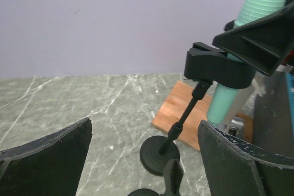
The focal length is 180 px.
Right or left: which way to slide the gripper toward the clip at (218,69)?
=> Right.
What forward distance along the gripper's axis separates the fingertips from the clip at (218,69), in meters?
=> ~0.11 m.
